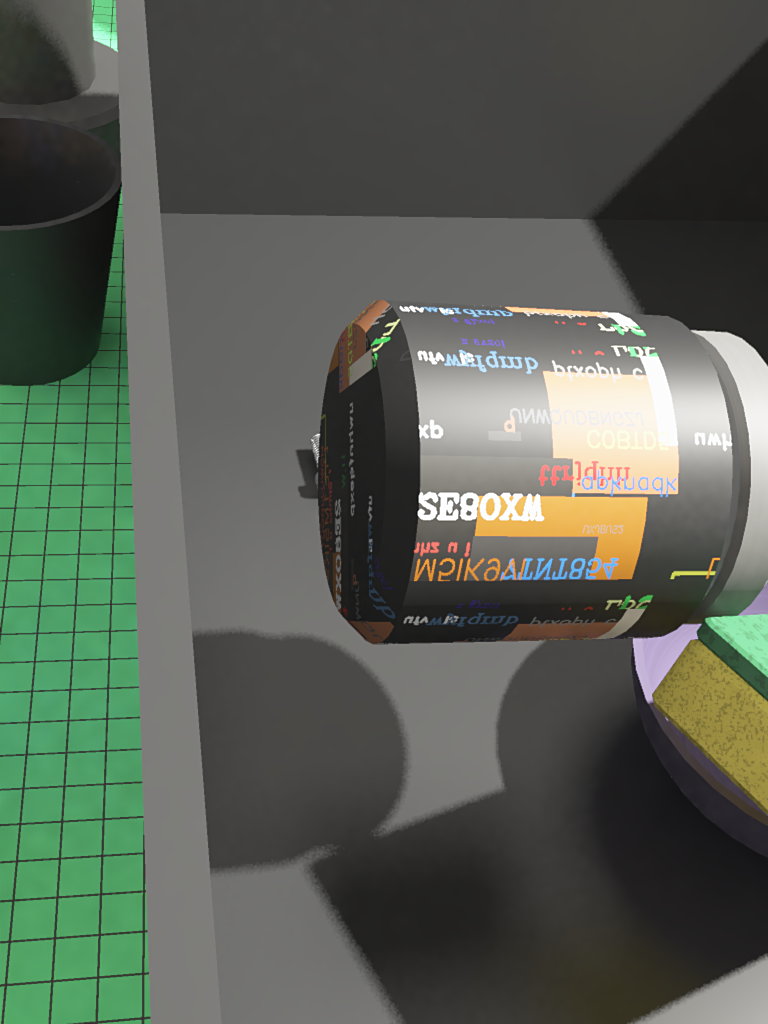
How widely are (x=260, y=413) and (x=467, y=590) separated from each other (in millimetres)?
253

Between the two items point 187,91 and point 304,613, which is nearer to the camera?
point 304,613

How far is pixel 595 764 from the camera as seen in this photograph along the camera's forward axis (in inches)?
15.36

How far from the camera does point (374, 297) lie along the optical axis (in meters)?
0.567

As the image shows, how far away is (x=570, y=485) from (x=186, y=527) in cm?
22.1

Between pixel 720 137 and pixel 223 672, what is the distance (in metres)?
0.413

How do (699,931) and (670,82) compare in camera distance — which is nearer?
(699,931)

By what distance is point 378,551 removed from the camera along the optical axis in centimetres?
25.8

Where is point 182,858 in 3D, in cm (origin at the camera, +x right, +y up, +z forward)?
(-2.0, -3.4, 11.6)

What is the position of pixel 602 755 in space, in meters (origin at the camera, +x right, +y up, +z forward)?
(0.074, -0.082, 0.393)

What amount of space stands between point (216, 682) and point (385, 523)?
16.2 centimetres

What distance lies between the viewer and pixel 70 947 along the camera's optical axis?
329 mm

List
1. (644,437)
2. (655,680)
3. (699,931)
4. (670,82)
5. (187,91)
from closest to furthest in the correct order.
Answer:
(644,437) < (699,931) < (655,680) < (187,91) < (670,82)

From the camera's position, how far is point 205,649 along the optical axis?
15.92 inches

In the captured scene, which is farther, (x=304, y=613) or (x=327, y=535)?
(x=304, y=613)

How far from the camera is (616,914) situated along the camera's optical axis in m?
0.353

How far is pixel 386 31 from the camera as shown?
550 millimetres

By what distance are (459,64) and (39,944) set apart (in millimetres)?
437

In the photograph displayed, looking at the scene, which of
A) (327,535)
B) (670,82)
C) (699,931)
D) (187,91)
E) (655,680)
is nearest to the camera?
(327,535)

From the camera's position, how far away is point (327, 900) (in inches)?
13.57

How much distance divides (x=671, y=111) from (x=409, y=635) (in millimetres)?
434

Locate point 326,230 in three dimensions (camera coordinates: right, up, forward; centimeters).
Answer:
(-3.0, 14.6, 60.5)

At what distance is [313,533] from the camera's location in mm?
450
